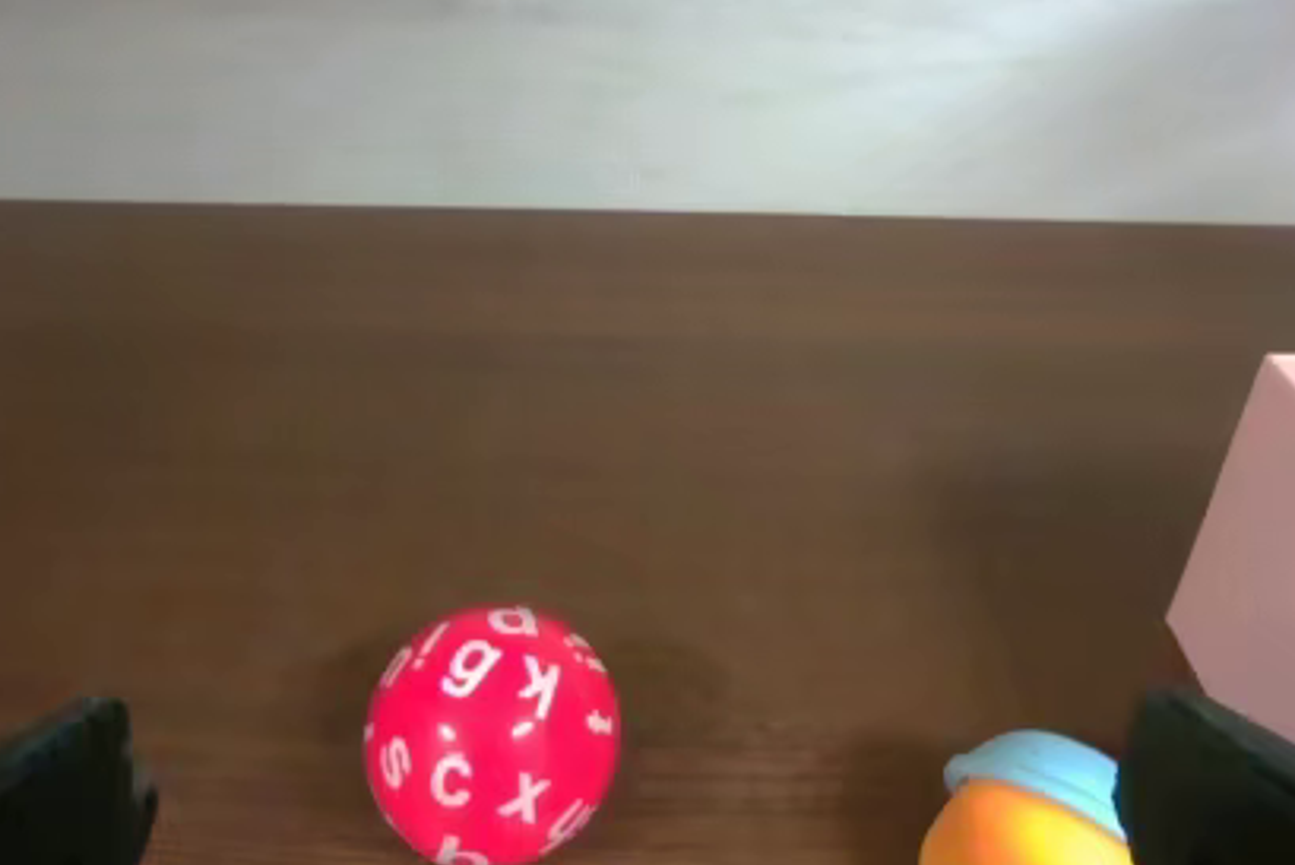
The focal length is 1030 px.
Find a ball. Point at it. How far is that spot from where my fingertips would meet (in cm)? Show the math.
Where the fingertips would meet: pixel (631, 747), depth ~ 9.5 cm
Ball: pixel (495, 701), depth ~ 23.0 cm
Forward = object depth - fingertip depth = 23.0 - 9.5 = 13.5 cm
Right of the fingertips ~ -3.2 cm
Down from the fingertips ~ 3.8 cm
Total distance = sqrt(forward**2 + right**2 + down**2) = sqrt(13.5**2 + (-3.2)**2 + 3.8**2) = 14.4 cm
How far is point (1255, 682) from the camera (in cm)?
28.3
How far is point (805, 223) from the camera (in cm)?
60.1
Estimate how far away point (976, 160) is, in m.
0.589
